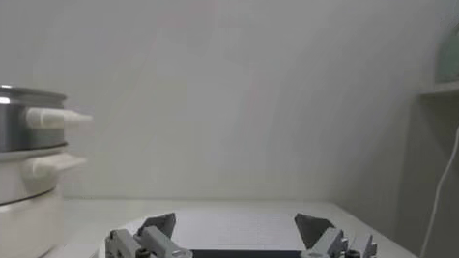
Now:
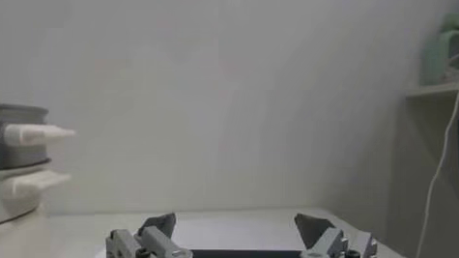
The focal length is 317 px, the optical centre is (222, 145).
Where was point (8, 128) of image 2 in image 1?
[29, 111]
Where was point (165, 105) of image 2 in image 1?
[178, 95]
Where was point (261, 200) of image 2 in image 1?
[269, 191]
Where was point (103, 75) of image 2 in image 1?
[119, 64]
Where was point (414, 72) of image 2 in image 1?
[428, 69]
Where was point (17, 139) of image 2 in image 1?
[38, 122]
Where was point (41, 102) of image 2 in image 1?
[59, 89]
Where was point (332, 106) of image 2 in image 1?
[344, 101]
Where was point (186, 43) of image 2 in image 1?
[201, 34]
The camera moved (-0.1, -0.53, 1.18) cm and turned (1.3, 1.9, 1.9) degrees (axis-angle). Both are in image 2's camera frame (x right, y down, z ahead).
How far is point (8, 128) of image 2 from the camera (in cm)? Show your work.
Same point in image 1: (29, 111)
Lens distortion: small
Corrected for the turn = (29, 111) rotated by (-1.3, -1.9, -1.9) degrees = (14, 124)
Shift in x = 14 − 8 = 6 px, too small to triangulate
Depth ≈ 35.1 cm
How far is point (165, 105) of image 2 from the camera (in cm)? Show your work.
Same point in image 1: (178, 95)
Lens distortion: small
Corrected for the turn = (178, 95) rotated by (-1.3, -1.9, -1.9) degrees = (166, 104)
Shift in x = 166 − 165 = 1 px, too small to triangulate
Depth ≈ 71.1 cm
